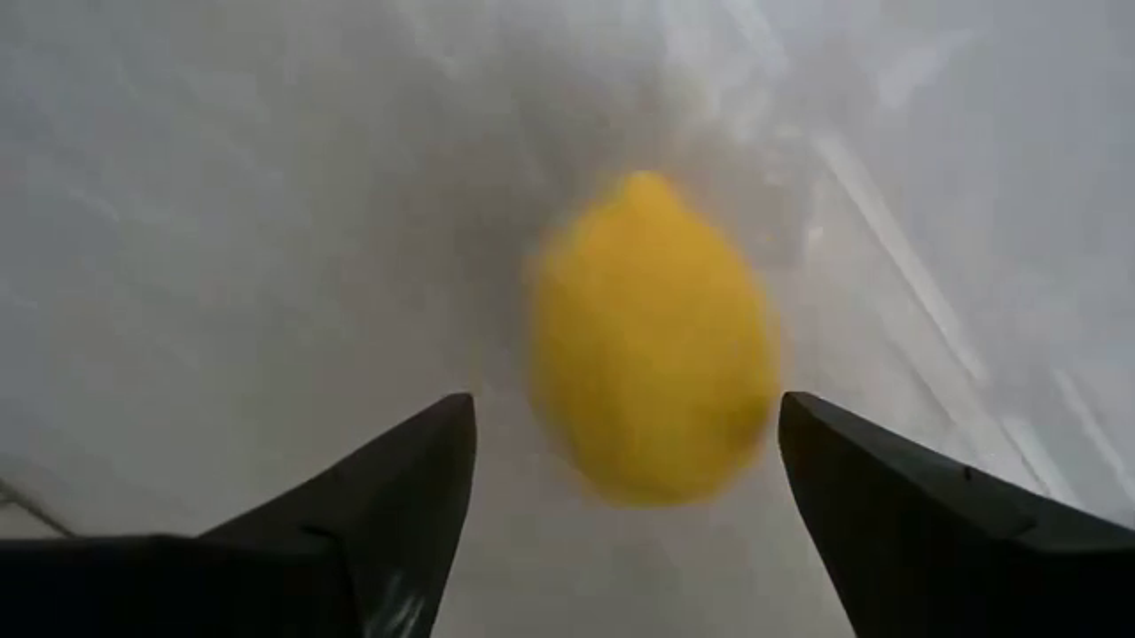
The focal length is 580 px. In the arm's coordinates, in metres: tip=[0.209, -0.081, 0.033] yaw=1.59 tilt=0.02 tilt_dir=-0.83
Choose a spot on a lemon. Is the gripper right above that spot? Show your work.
Lemon: at (651, 341)
Going straight down, the gripper lands at: (627, 390)
Gap right in the picture: about 0.004 m
Gap up in the picture: about 0.011 m
Picture right, in the arm's axes = (cos(yaw), sin(yaw)) = (cos(1.59), sin(1.59)) = (-0.019, 1.000)
Picture up, in the arm's axes = (-sin(yaw), cos(yaw)) = (-1.000, -0.019)
Move = gap right * picture right + gap up * picture up = 0.004 * (-0.019, 1.000) + 0.011 * (-1.000, -0.019) = (-0.011, 0.004) m
Target = tip + move = (0.209, -0.081) + (-0.011, 0.004) = (0.198, -0.077) m
Length of the move = sqrt((-0.011)^2 + 0.004^2) = 0.012 m
Lined up (within 0.02 m)? 0.012 < 0.02, so yes
